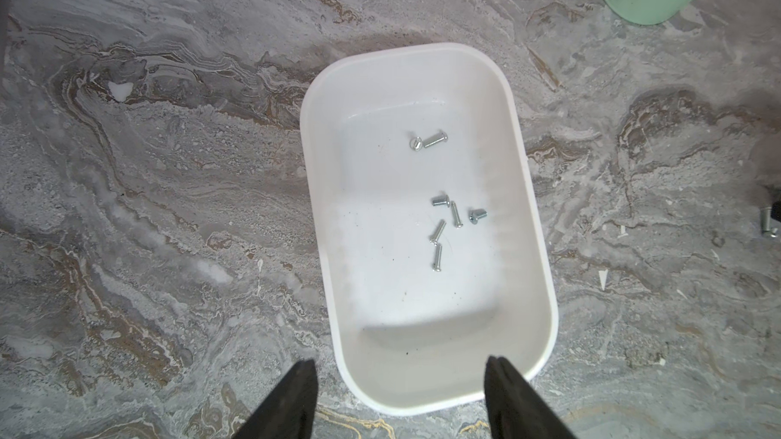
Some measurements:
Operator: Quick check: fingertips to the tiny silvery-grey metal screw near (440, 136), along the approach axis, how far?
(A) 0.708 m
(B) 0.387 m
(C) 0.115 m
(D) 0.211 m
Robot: D
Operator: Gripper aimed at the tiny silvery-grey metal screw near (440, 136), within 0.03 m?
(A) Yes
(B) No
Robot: B
